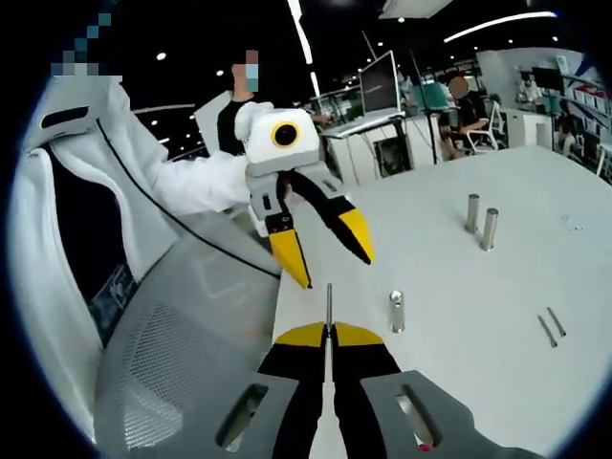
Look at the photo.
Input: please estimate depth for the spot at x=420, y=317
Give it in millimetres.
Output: 200 mm
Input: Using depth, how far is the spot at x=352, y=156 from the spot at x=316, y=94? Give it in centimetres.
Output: 294.8 cm
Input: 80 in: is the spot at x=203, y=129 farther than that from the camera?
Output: Yes
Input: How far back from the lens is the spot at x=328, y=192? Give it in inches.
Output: 7.3 in
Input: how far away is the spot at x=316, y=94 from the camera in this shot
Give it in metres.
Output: 3.790 m
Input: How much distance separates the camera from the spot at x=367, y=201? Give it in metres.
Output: 0.489 m
